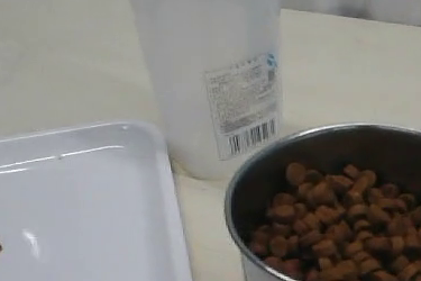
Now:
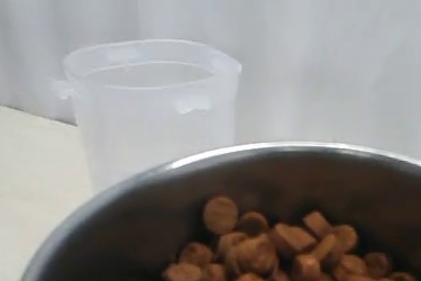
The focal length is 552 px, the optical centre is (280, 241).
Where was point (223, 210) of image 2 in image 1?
moved
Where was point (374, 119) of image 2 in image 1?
out of view
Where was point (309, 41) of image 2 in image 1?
out of view
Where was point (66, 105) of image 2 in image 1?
out of view
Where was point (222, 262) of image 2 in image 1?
moved
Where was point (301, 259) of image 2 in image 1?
moved
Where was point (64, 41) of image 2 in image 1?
out of view
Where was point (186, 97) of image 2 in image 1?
out of view
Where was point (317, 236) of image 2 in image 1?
moved
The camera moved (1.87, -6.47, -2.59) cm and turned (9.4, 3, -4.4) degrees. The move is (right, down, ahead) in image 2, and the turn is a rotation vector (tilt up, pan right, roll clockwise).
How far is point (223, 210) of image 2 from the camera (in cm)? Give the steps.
Match in image 1: it moved, so can't triangulate
Depth by eye ~ 11.3 cm
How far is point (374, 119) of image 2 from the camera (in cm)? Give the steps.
Match in image 1: out of view, so can't triangulate
Depth by eye ~ 46.2 cm
